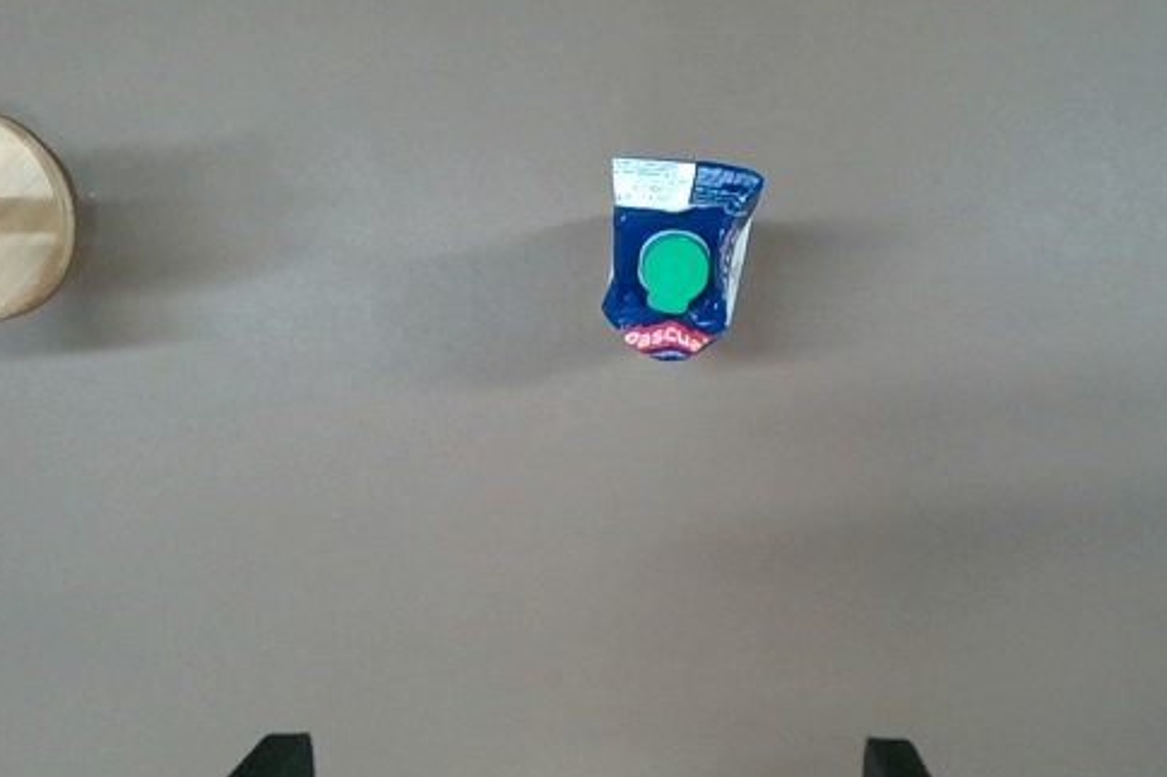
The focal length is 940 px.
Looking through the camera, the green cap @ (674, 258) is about 42.2 centimeters away.
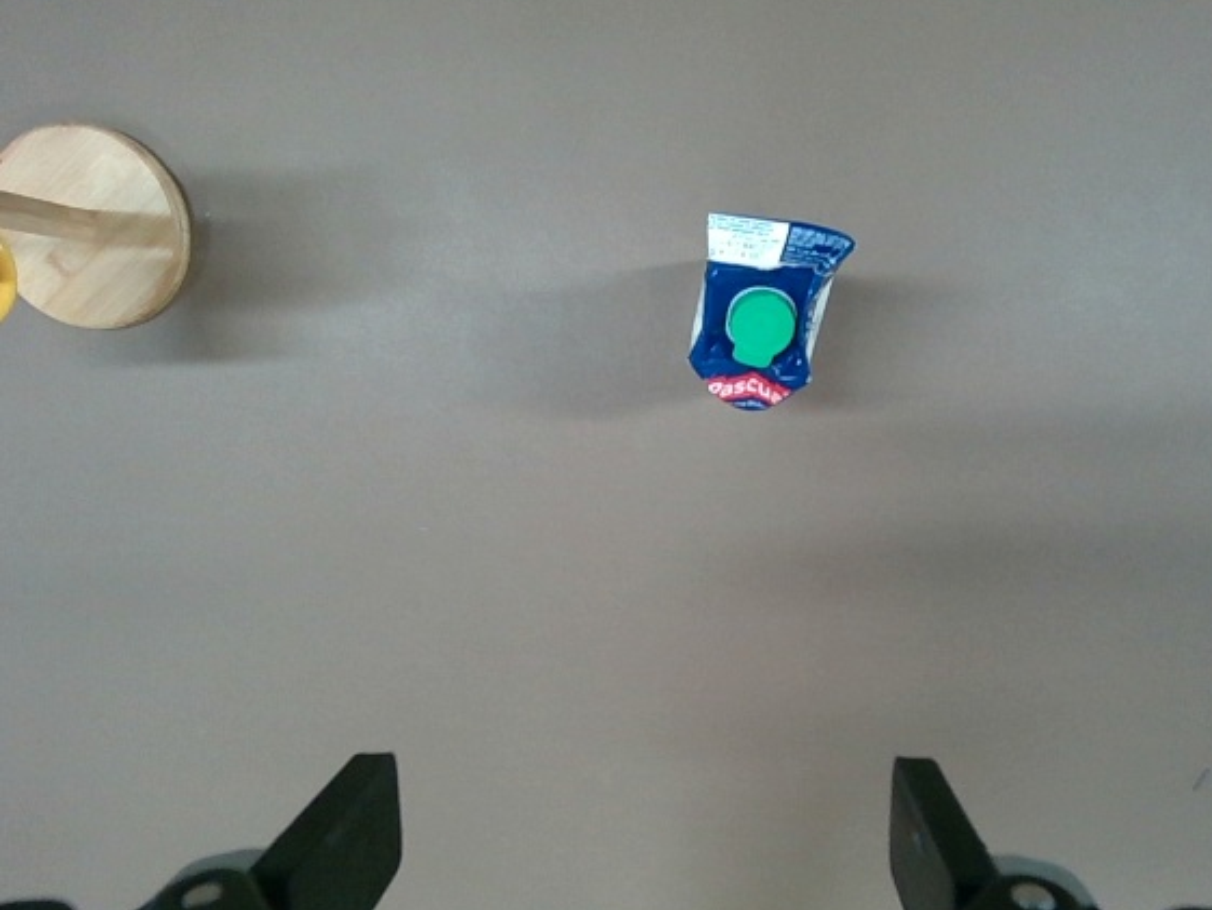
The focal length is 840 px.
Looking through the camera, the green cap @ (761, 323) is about 39.2 centimeters away.
